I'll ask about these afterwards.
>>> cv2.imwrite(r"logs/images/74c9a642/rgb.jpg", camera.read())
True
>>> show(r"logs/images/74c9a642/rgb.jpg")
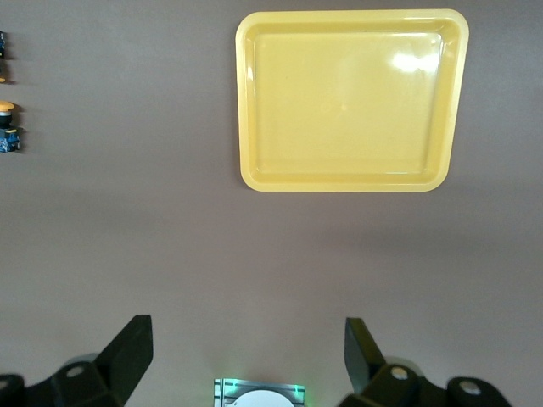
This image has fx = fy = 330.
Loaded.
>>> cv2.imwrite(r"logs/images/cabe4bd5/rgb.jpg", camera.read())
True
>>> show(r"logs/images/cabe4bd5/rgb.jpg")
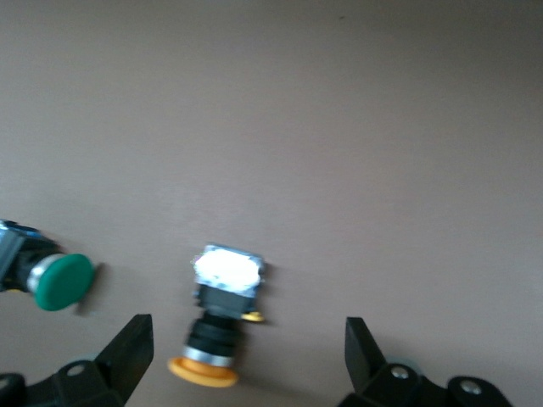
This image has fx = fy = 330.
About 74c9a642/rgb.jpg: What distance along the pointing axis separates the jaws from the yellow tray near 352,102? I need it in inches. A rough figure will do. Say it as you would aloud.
fifteen inches

